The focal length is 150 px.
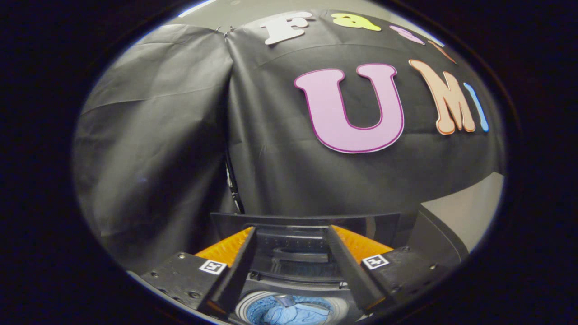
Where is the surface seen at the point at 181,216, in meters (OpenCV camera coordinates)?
(-0.289, 0.145, 0.286)

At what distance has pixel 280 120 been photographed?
422mm

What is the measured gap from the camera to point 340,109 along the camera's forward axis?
35.2 centimetres

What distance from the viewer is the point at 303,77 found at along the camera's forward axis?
14.15 inches

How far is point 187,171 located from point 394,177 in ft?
1.839

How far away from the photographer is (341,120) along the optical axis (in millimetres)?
361

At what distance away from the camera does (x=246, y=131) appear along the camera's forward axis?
420 mm

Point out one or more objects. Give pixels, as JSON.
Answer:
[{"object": "pale grey wall", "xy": [469, 212]}]

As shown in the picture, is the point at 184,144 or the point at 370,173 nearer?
the point at 184,144

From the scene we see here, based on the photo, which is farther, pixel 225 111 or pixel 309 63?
pixel 225 111

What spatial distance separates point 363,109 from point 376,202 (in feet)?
0.986

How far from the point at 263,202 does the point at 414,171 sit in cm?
46.8

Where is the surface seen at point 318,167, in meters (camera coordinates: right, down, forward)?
(0.073, -0.002, 0.413)

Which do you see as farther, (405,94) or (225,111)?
(225,111)

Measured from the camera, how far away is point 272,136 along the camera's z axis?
43.6 cm

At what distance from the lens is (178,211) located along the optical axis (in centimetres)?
28.1

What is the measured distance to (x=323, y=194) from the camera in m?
0.420

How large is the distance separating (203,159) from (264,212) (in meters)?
0.265
